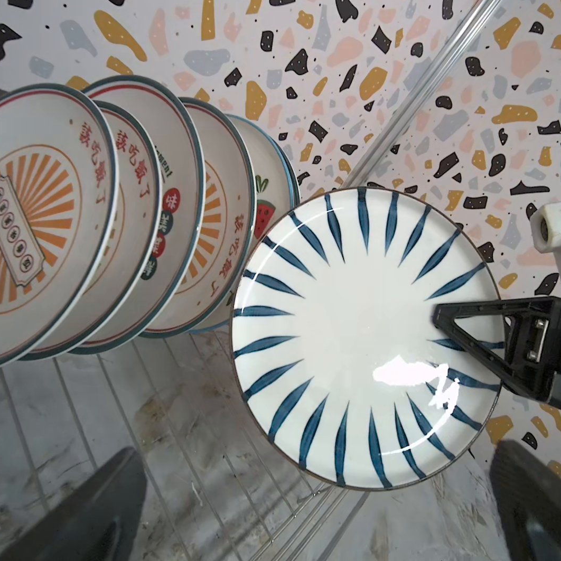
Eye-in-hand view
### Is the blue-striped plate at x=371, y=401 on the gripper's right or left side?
right

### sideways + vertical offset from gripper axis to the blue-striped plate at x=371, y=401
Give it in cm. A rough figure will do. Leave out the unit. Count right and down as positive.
4, 11

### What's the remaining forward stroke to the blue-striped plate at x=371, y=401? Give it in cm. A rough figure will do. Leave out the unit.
13

